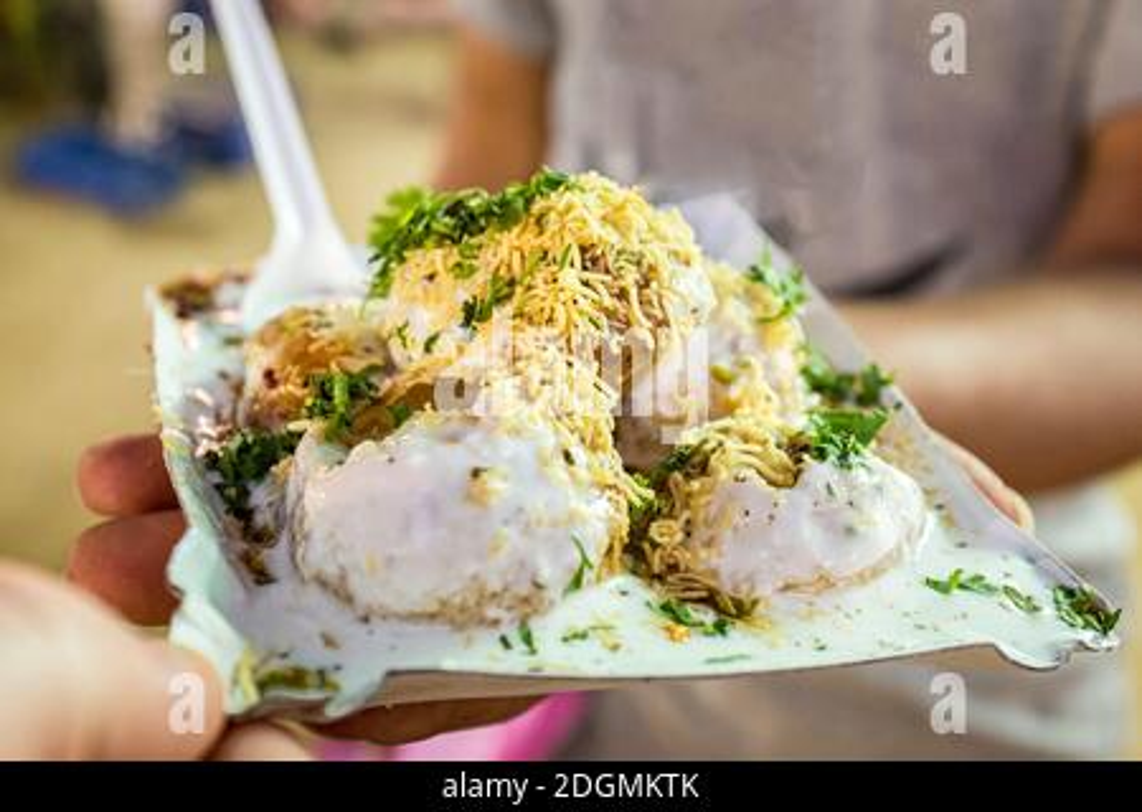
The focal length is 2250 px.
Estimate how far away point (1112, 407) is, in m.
0.561
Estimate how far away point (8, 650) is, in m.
0.351
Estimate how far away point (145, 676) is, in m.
0.368
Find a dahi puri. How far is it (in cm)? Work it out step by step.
Pixel: (554, 422)
Edges: (239, 402), (914, 483)
Size in the image = sqrt((914 - 239)^2 + (483 - 402)^2) = 680 px
Real size ≈ 12.0 cm
Distance from the camera = focal length * real size / size in the image = 2250 * 12.0 / 680 = 39.7 cm
